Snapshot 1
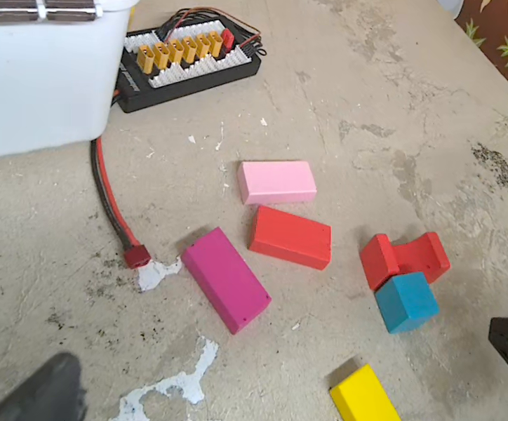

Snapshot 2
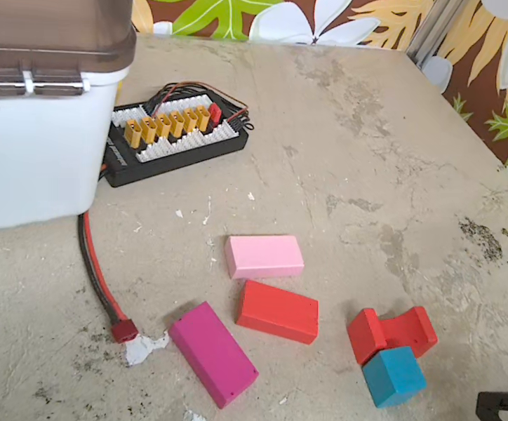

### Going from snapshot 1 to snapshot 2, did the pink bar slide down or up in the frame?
Down.

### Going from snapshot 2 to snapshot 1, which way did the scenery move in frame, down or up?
Up.

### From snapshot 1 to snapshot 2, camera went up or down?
Up.

